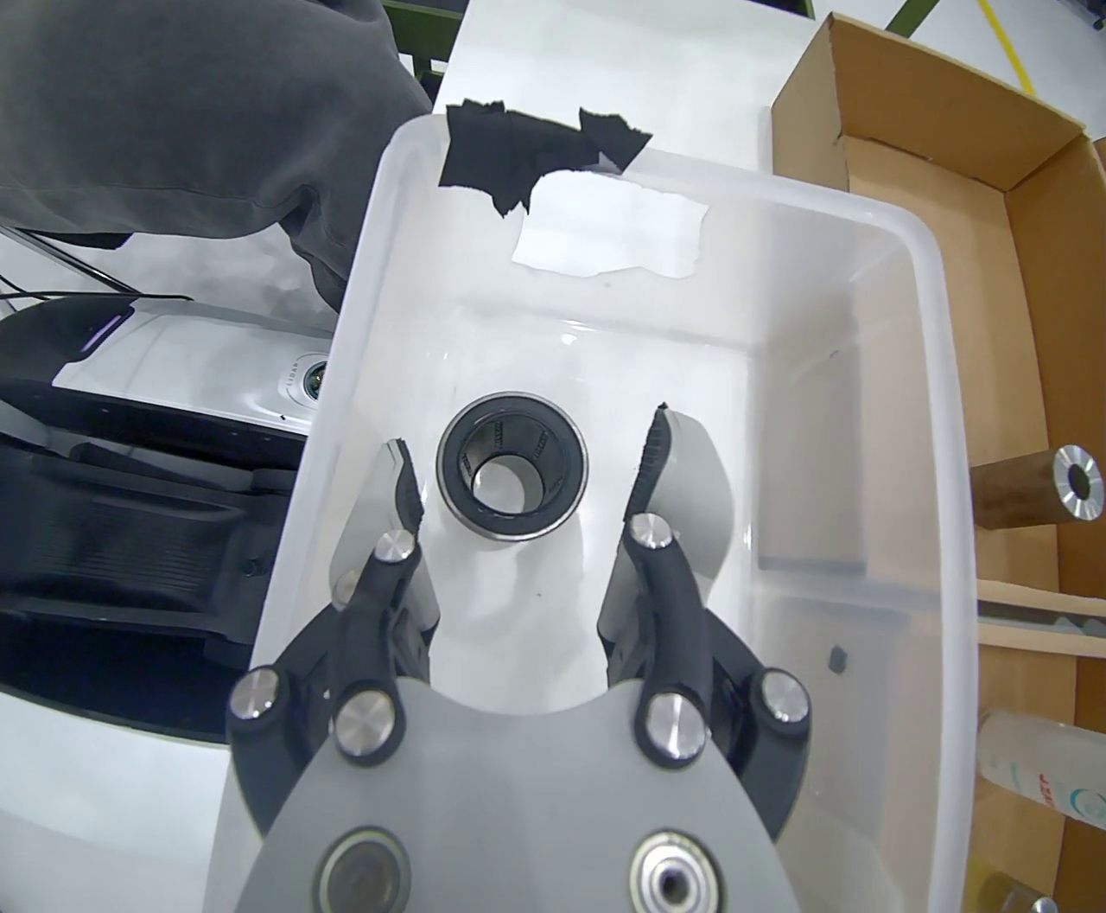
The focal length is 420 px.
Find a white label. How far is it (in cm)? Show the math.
Pixel: (614, 230)
Endpoints: (529, 214), (699, 245)
Size in pixels = √((699 - 529)² + (245 - 214)²) = 173 px
Physical size ≈ 7.0 cm
Distance = focal length × physical size / size in pixels = 420 × 7.0 / 173 = 17.0 cm
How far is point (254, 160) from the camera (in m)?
0.272
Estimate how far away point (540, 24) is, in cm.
28.5
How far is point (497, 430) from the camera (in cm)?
15.4
